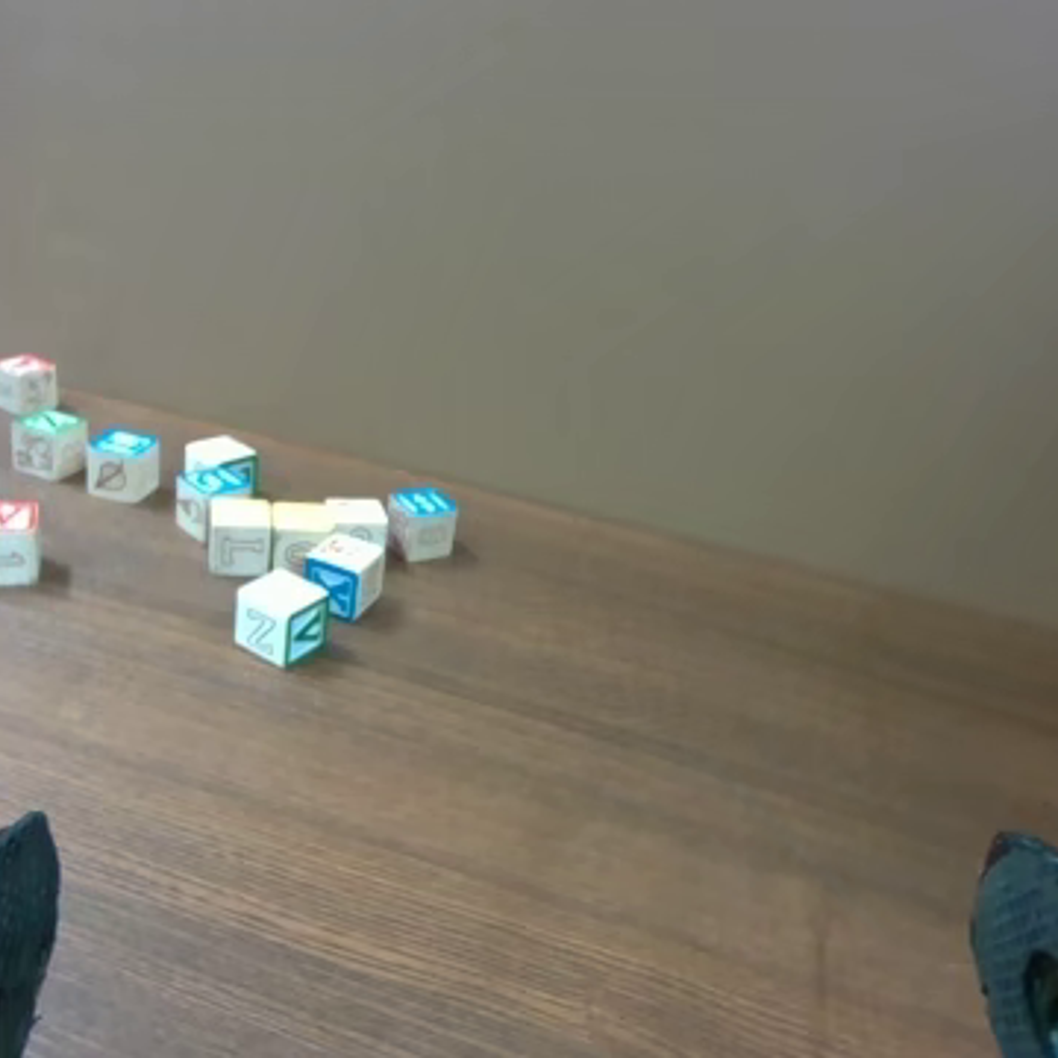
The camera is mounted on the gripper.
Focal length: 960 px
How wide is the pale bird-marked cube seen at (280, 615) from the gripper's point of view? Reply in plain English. About 41 millimetres.
